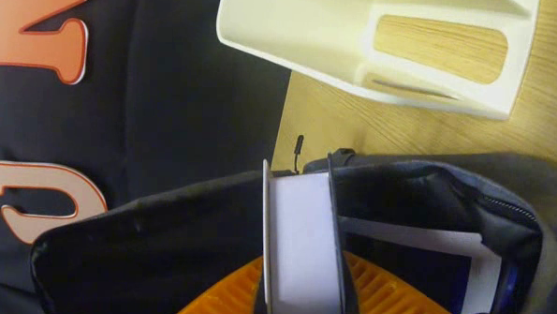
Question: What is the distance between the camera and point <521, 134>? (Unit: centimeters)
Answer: about 16.5 cm

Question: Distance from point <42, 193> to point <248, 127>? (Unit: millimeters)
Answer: about 502 mm

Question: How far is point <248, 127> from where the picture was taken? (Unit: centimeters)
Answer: about 60.5 cm

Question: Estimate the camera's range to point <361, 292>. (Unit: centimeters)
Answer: about 10.4 cm

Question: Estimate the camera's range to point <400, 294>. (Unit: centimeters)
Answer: about 9.7 cm

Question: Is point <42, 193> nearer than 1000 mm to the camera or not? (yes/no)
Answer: yes

